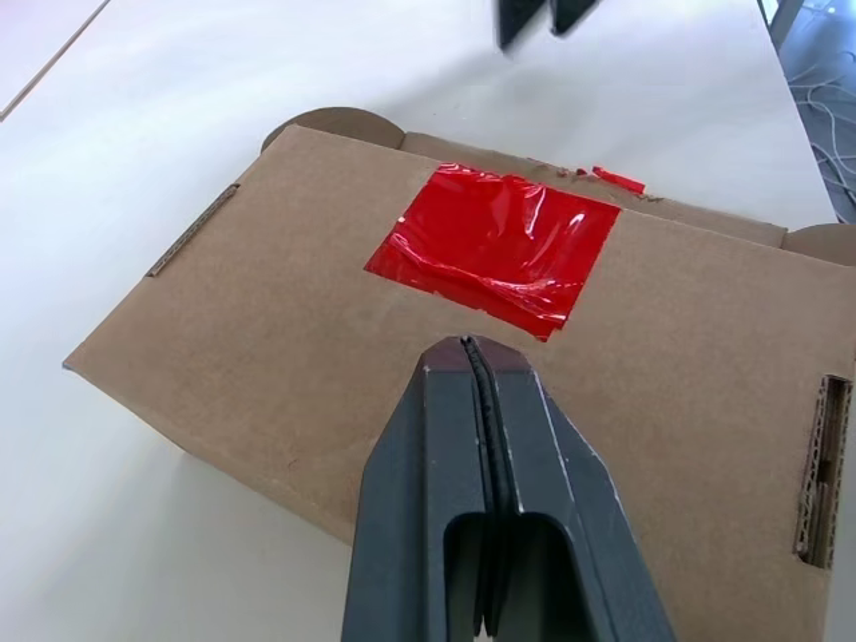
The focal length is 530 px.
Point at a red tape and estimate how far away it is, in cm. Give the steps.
Location: (506, 246)
Endpoints: (410, 206), (585, 275)
Size in the image = √((585 - 410)² + (275 - 206)²) = 188 px
True size ≈ 4.6 cm
Depth = focal length × true size / size in the image = 530 × 4.6 / 188 = 13.0 cm
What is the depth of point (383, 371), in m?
0.11
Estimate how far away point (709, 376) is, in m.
0.10
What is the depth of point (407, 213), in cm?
13.2
